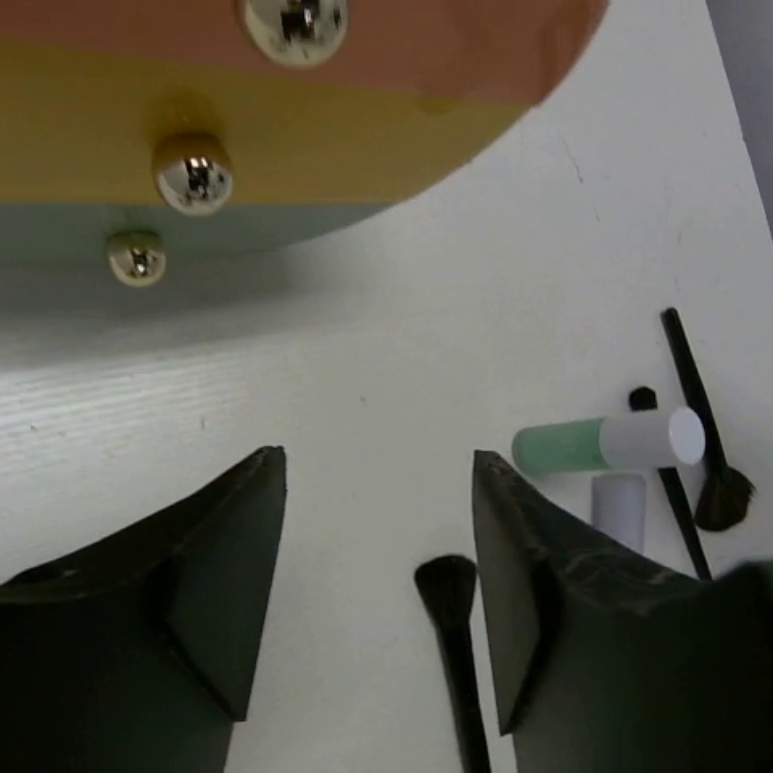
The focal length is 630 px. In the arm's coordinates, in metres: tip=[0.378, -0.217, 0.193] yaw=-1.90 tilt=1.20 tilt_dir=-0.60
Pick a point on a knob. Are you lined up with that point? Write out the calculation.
Knob: at (190, 161)
Going straight down, the gripper lands at: (173, 499)
Offset right in the image ≈ -0.040 m (measured in the arm's xy plane; from this camera angle, the point appears right of the landing spot)
Offset up in the image ≈ 0.084 m
Image right, in the arm's axes = (cos(yaw), sin(yaw)) = (cos(-1.90), sin(-1.90)) = (-0.323, -0.946)
Image up, in the arm's axes = (-sin(yaw), cos(yaw)) = (0.946, -0.323)
Move = offset right × image right + offset up × image up = -0.040 × (-0.323, -0.946) + 0.084 × (0.946, -0.323) = (0.092, 0.011) m
New position = tip + move = (0.378, -0.217) + (0.092, 0.011) = (0.470, -0.206) m
Length of the move = √(0.092² + 0.011²) = 0.093 m
Lined up (within 0.02 m)? 0.093 ≥ 0.02, so no
